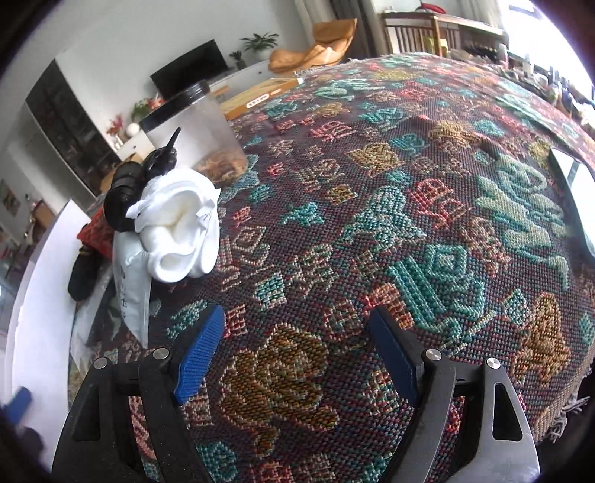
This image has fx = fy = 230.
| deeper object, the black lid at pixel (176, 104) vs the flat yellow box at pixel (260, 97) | flat yellow box |
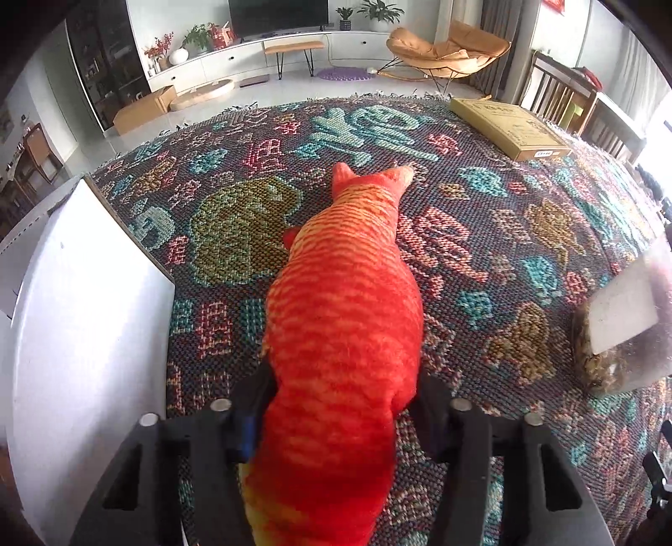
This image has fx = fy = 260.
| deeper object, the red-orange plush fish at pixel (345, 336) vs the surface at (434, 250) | surface at (434, 250) |
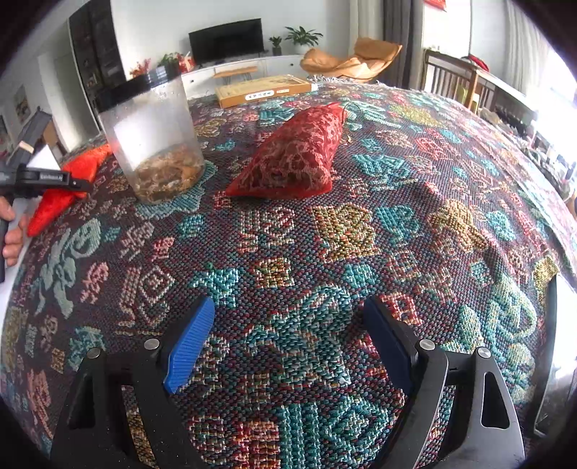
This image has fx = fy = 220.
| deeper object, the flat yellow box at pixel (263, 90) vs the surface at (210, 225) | flat yellow box at pixel (263, 90) |
